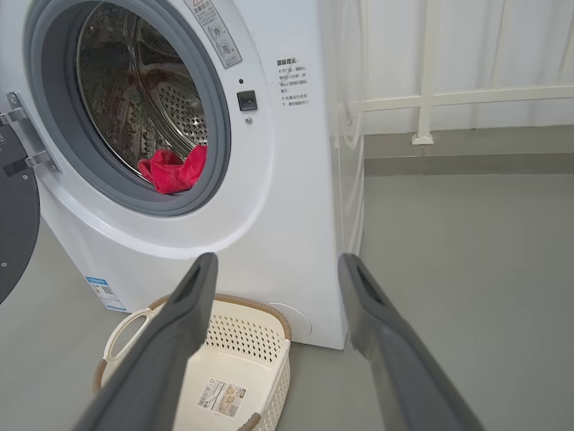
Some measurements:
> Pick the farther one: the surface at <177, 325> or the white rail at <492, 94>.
The white rail at <492, 94>.
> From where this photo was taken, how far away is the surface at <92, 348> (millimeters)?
Approximately 642 mm.
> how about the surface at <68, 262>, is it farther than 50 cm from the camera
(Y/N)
Y.
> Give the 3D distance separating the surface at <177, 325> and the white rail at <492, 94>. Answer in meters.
Approximately 1.190 m.
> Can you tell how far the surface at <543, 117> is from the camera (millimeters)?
Approximately 1067 mm.
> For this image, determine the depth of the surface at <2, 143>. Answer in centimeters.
Approximately 42.9 cm.
